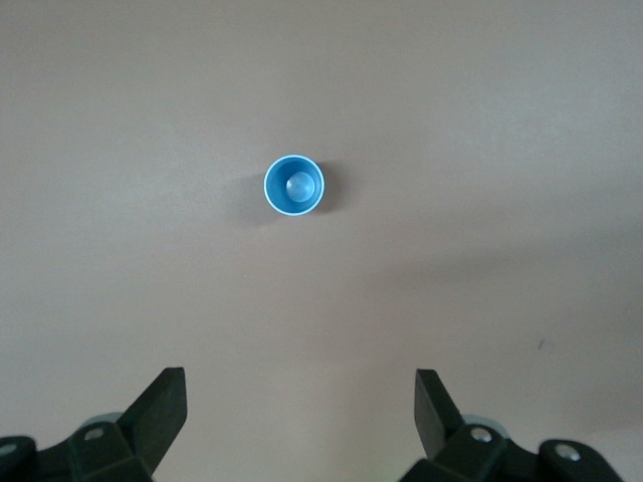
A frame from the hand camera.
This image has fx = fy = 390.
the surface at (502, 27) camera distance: 0.577 m
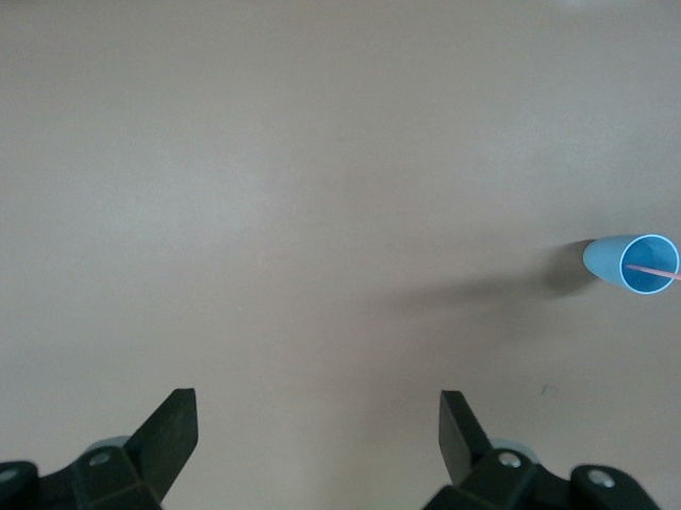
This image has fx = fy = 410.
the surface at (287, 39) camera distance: 0.593 m
